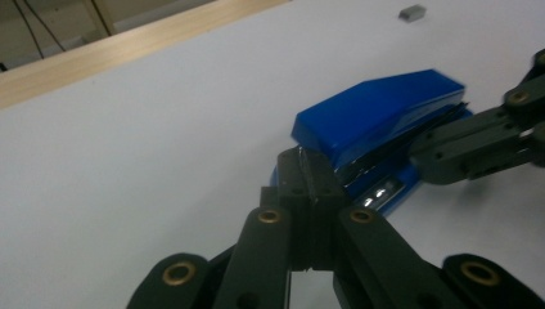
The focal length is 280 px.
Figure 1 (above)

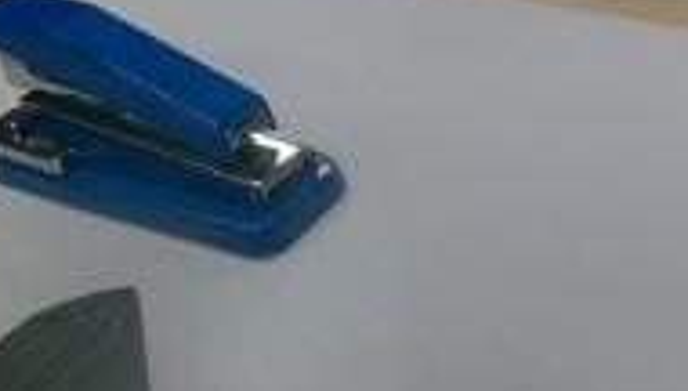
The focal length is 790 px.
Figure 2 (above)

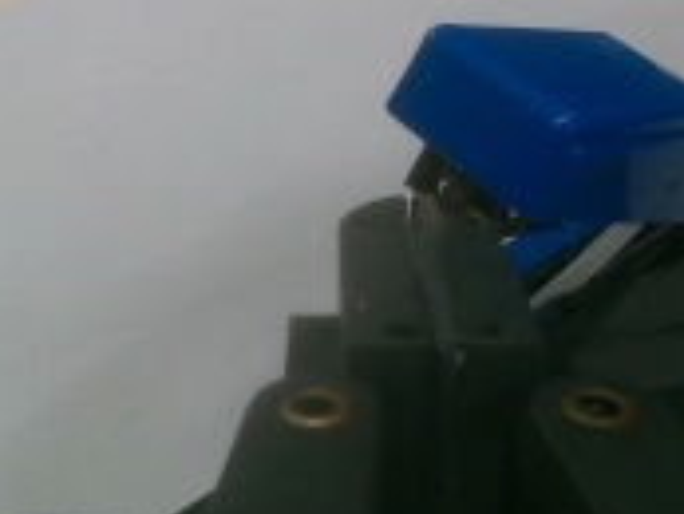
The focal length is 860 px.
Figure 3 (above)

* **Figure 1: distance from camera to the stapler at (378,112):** 11.3 cm
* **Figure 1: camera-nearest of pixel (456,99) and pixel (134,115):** pixel (456,99)
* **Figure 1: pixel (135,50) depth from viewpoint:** 28.7 cm
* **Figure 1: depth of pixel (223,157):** 17.0 cm
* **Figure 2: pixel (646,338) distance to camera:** 20.1 cm
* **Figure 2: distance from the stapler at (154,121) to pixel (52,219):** 5.3 cm
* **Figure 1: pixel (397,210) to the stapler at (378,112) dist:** 6.1 cm
